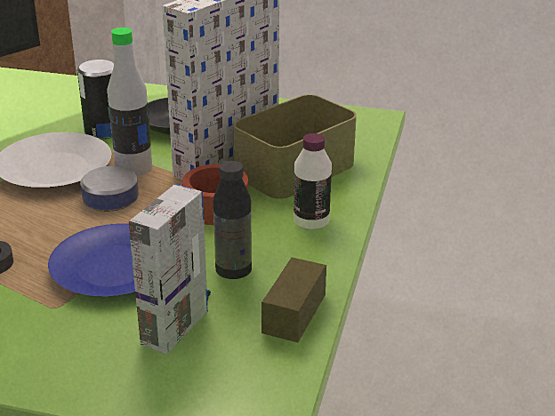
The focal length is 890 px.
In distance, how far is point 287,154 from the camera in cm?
132.3

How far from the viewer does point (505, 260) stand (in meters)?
2.868

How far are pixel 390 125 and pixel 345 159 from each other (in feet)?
0.616

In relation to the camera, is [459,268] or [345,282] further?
[459,268]

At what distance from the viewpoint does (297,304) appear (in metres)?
1.059

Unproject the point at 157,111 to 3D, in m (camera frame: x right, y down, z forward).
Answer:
(-0.214, -0.172, 1.591)

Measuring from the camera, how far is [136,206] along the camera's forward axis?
1.337 meters

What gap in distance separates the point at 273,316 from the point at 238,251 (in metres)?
0.128

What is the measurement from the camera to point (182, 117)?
1341 mm

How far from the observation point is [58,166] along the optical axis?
1.433m

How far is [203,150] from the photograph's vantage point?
1.369 meters

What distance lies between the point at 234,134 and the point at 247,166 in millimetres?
54

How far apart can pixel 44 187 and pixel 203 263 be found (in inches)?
15.17

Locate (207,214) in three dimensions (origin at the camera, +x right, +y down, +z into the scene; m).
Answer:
(-0.101, 0.010, 1.286)

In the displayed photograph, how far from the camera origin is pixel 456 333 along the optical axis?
2553mm

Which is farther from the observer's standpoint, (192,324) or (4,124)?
(4,124)

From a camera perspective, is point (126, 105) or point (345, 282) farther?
point (126, 105)
